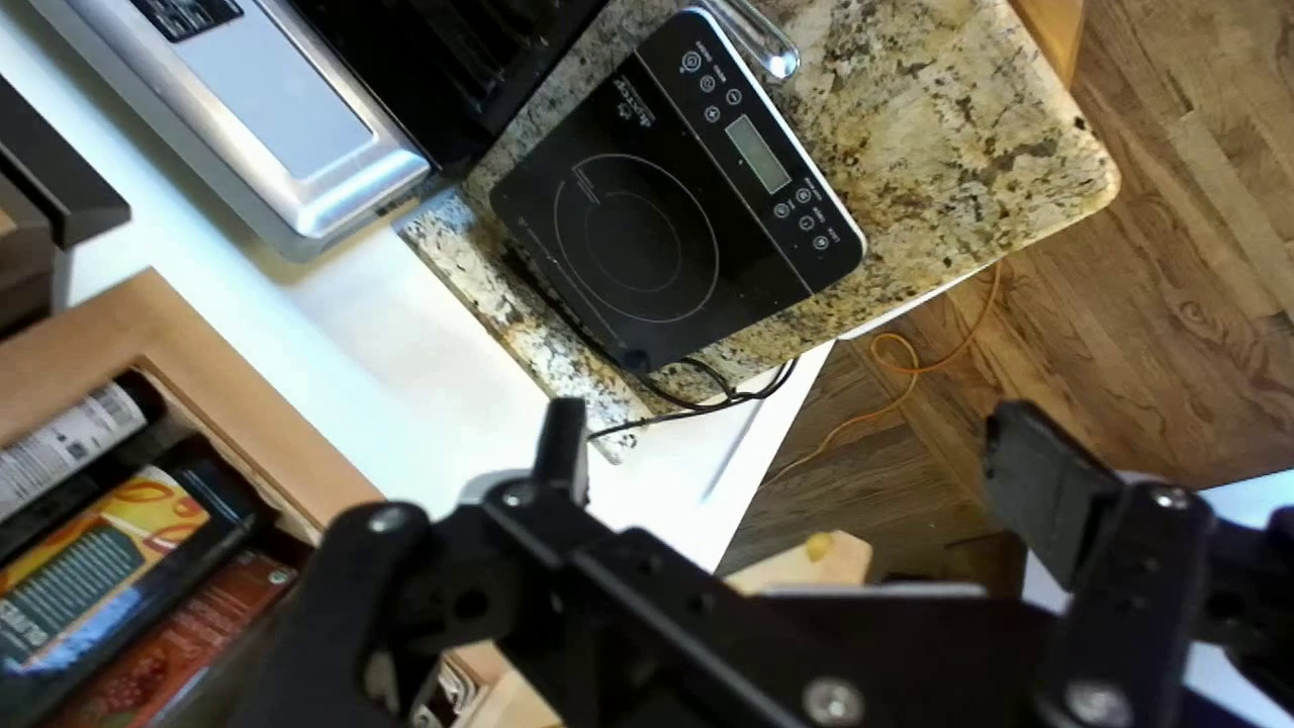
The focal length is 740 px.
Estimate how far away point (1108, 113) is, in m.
1.39
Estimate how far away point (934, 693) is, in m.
0.08
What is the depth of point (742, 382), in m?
1.02
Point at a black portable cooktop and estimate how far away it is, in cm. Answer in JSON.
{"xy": [667, 205], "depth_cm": 76.9}
